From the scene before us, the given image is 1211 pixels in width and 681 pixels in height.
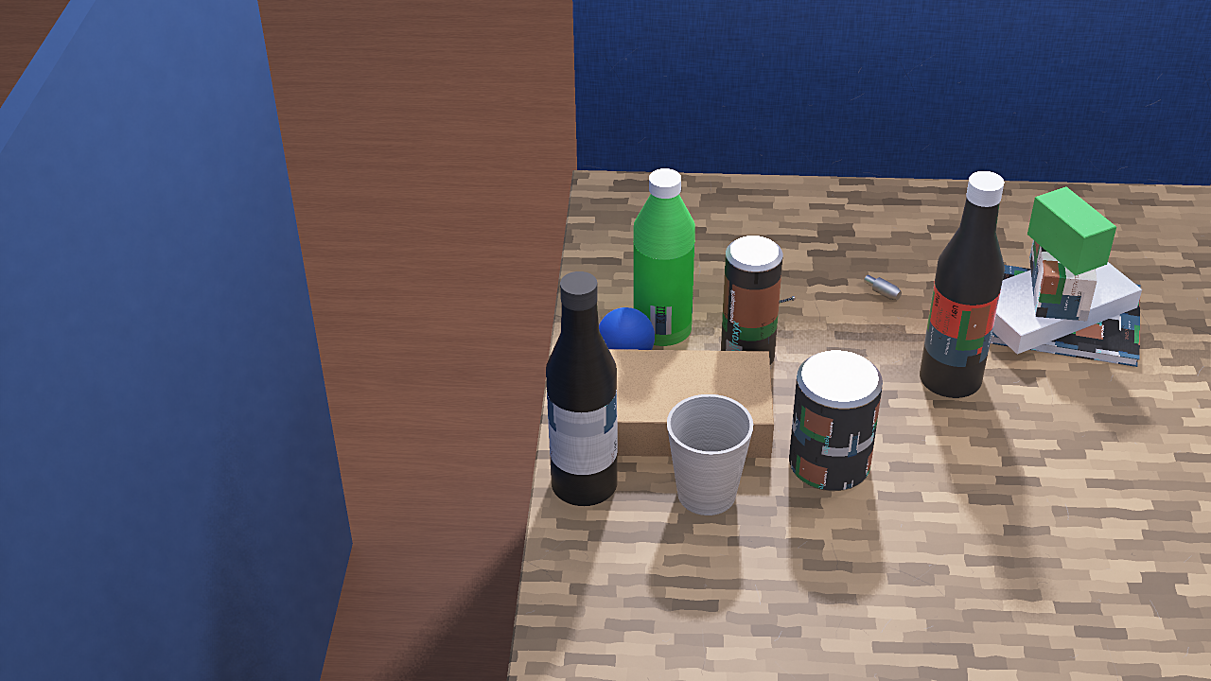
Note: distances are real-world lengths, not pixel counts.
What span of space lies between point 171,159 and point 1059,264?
2.755ft

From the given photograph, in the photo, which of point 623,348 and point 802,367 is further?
point 623,348

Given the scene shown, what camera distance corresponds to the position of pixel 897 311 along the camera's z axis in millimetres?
1582

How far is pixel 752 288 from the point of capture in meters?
1.439

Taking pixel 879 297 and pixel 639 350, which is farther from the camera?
pixel 879 297

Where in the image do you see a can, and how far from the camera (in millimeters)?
(834, 420), 1332 millimeters

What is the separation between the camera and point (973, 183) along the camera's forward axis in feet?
4.437

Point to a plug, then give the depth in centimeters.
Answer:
[883, 288], 159.2 centimeters

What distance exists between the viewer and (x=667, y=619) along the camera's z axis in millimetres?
1287

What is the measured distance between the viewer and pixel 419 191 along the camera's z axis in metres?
2.901

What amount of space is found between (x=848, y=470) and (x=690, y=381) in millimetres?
170

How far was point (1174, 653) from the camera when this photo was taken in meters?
1.255

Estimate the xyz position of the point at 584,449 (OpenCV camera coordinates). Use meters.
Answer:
(-0.018, 0.094, 1.337)

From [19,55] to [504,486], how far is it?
1.671 meters

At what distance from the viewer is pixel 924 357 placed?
148.5 centimetres

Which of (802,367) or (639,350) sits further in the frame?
(639,350)

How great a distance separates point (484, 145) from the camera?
118.71 inches

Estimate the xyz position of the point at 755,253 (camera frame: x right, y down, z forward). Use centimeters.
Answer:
(13.9, -8.1, 144.0)

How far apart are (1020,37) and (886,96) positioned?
171mm
